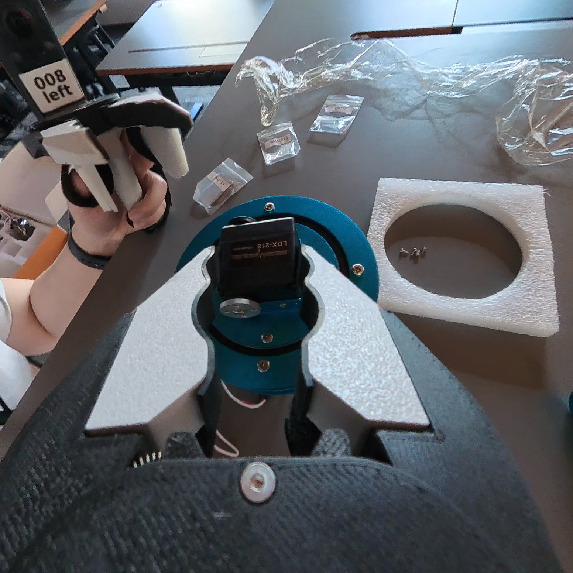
Q1. quick q: pixel [65, 144] farther from cam than pixel [15, 200]? Yes or no?
A1. no

Q2. quick q: pixel [17, 263] farther from cam than pixel [569, 371]? Yes or no?
A2. yes

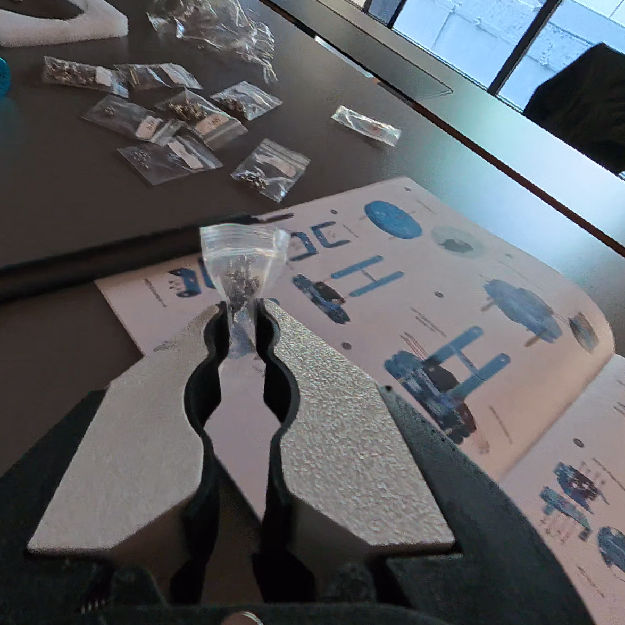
Q3. quick q: pixel [411, 365] farther from cam than pixel [384, 39]? Yes or no?
A3. no

Q4. quick q: pixel [451, 155] farther from cam than pixel [491, 106]? Yes or no?
A4. no

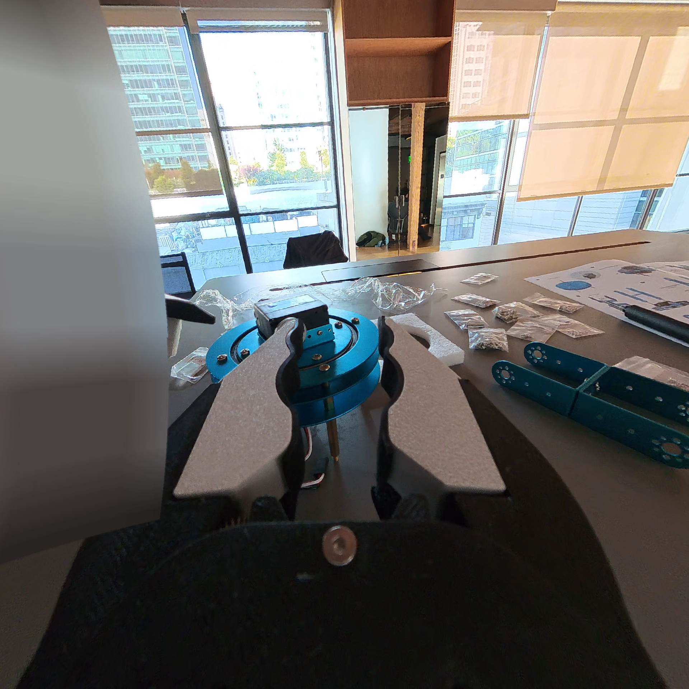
Q5. quick q: pixel [526, 434] farther from cam than pixel [262, 148]? Yes or no?
A5. no

Q6. quick q: pixel [483, 390] farther from cam than pixel [469, 674]? Yes or no?
A6. yes

